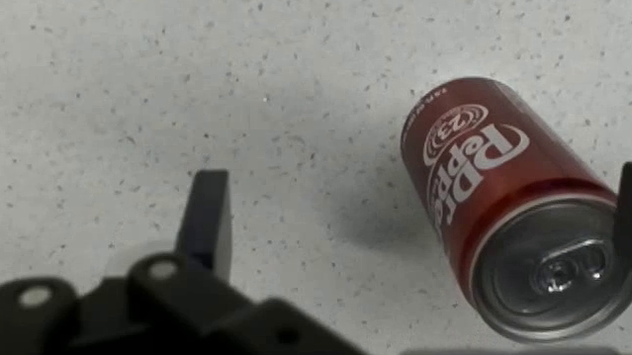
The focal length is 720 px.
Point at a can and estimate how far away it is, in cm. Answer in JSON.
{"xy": [516, 199], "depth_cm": 21.3}
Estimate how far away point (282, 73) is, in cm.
30.0
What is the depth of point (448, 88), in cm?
29.3
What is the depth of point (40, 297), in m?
0.11
